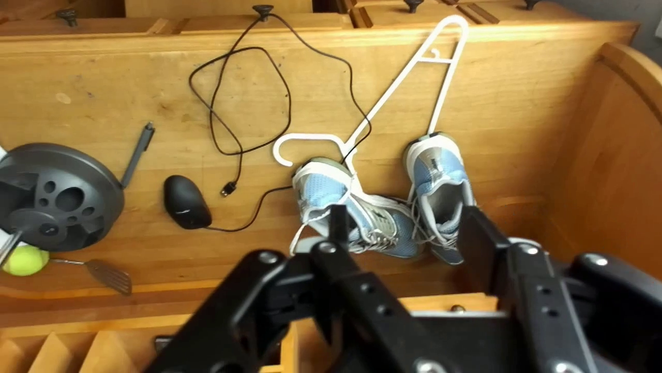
Question: Along the viewing direction, how far away is the mouse seen at <186, 202>?
Answer: roughly 60.3 centimetres

Question: In terms of depth, which comes first from the camera: the spot at <400, 131> or the spot at <427, 261>?
Answer: the spot at <400, 131>

Question: When you look at this picture and think about how far things are from the camera, which would you say is nearer, the spot at <236, 40> or the spot at <284, 159>?
Answer: the spot at <236, 40>

